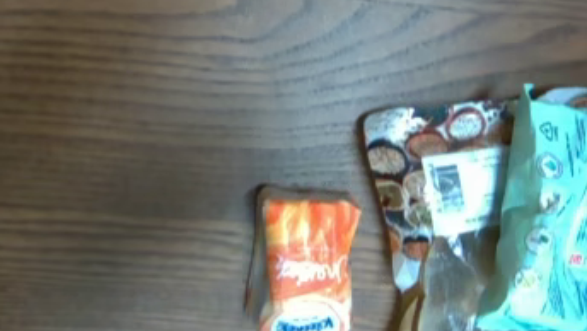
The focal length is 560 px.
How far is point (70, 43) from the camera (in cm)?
28.3
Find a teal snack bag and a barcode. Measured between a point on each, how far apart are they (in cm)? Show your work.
Teal snack bag: at (581, 139), depth ≈ 26.3 cm
Barcode: at (444, 174), depth ≈ 27.6 cm
Difference across the image ≈ 6.3 cm
Depth difference = 27.6 − 26.3 = 1.3 cm
Total distance = √(difference across the image² + depth difference²) = √(6.3² + 1.3²) = 6.4 cm
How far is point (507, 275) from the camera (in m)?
0.253
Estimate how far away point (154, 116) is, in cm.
29.1
